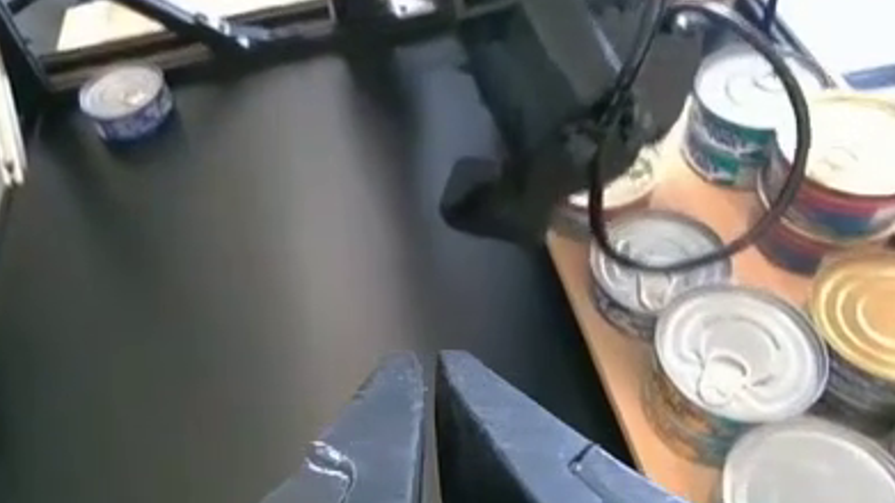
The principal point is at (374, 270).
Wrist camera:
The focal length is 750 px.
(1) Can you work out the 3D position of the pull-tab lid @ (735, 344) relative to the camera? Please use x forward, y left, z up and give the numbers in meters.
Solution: (0.396, -0.196, -0.043)
